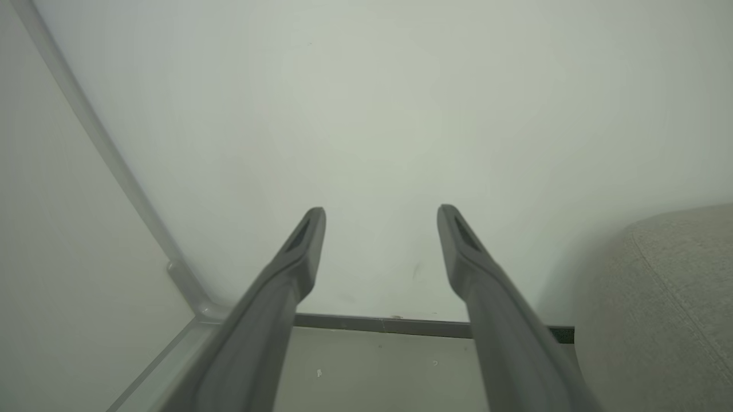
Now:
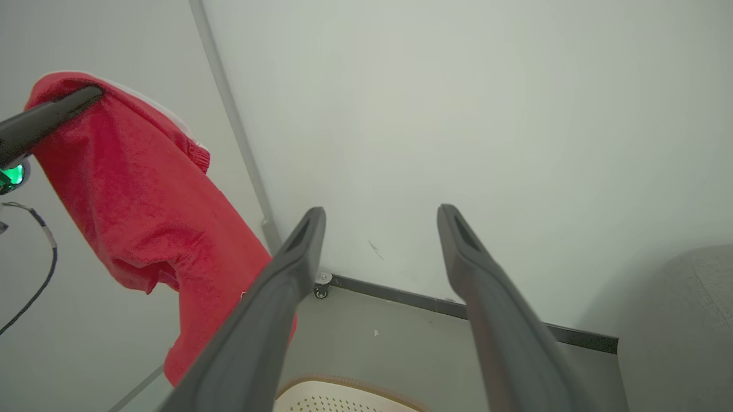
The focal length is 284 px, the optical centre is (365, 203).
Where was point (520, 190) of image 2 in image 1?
[441, 185]
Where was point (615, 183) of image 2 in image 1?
[539, 161]
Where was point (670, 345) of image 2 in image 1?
[633, 347]
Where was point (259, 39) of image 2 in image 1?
[111, 50]
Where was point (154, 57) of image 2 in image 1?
out of view
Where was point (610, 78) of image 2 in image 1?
[510, 41]
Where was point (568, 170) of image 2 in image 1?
[487, 155]
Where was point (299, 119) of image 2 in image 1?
[181, 139]
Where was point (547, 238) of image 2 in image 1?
[481, 233]
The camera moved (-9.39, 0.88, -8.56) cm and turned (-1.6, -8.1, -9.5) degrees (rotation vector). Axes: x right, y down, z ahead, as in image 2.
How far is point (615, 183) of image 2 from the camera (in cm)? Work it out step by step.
Same point in image 1: (539, 161)
Lens distortion: too large to triangulate
Depth ~ 43.1 cm
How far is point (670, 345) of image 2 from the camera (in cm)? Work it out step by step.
Same point in image 1: (633, 347)
Lens distortion: too large to triangulate
Depth ~ 31.8 cm
